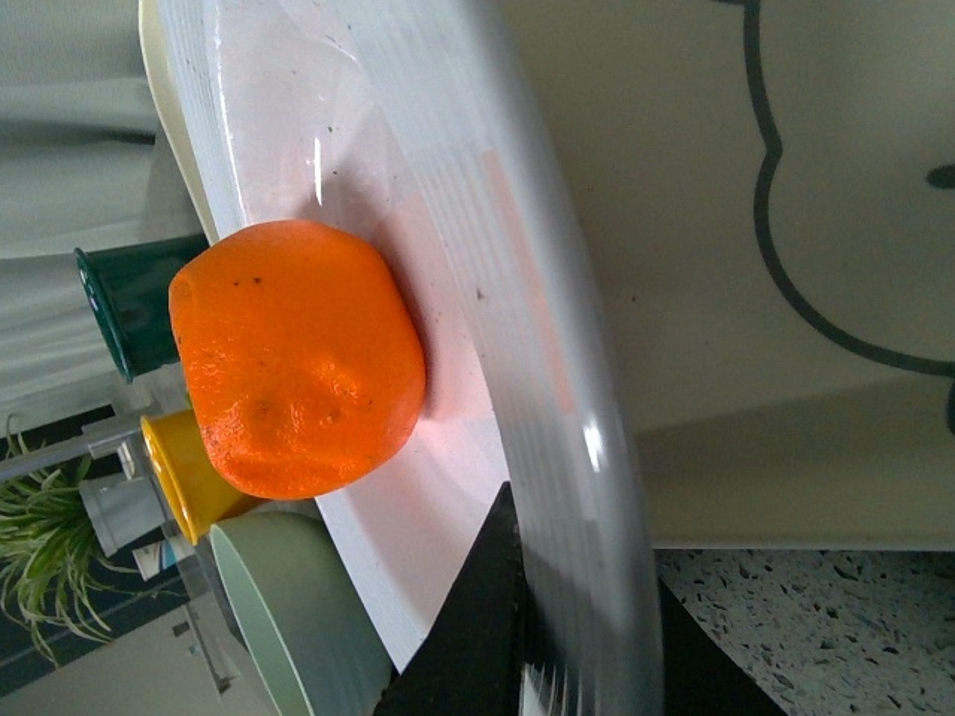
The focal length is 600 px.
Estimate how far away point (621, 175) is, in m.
0.090
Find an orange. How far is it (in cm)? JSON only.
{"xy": [296, 360], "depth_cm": 13.3}
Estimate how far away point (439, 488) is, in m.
0.174
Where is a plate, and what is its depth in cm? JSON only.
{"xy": [523, 299], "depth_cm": 5.8}
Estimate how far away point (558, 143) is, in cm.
9.7
